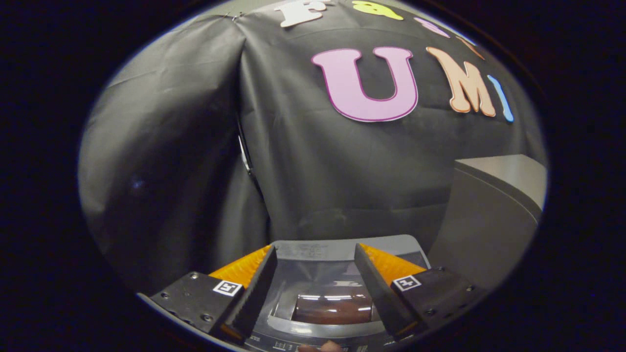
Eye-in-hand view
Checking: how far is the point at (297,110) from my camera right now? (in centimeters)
29.4 cm

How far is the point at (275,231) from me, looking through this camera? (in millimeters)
385 mm

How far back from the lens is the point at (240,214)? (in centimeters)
35.0 cm

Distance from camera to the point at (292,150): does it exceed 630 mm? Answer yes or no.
no

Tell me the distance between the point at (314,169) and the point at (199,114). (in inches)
11.3 in

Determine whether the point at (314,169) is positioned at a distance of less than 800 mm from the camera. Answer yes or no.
yes

